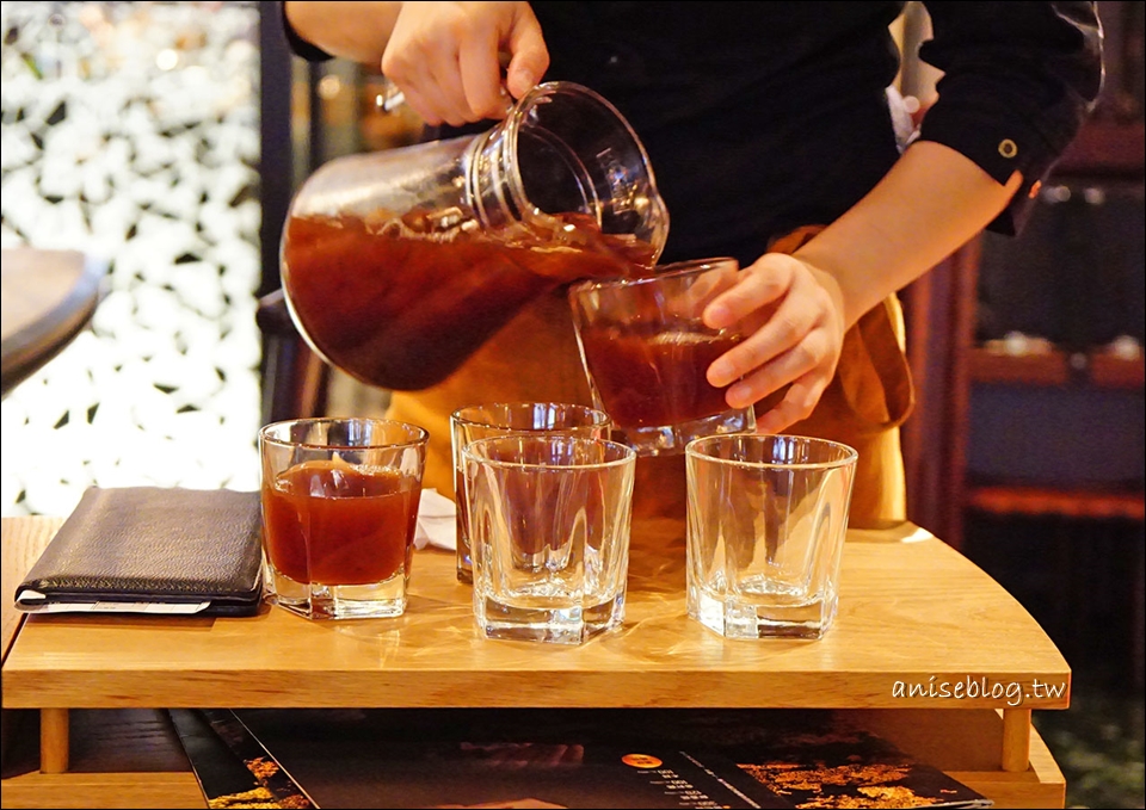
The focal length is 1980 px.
Checking: how far is the glass pitcher located at (x=464, y=233) from my camera right now? Round it. Don't use digits.
one hundred five centimetres
How far away from the viewer does the drinking glass located at (x=548, y=536) sit? Round it. Don't use digits.
ninety-two centimetres
Is the width of the glass filled with brown drink located at (x=658, y=353) above 10 centimetres?
no
Please check if the drinking glass located at (x=548, y=536)'s width goes beyond 4 centimetres.
yes
Tell me the distance between the drinking glass located at (x=548, y=536) and the leather notebook located at (x=152, y=554). Round it. Don't use digits.
twenty-one centimetres
Is it the leather notebook located at (x=152, y=554) or the mustard-colored apron located at (x=659, y=478) that's farther from the camera?
the mustard-colored apron
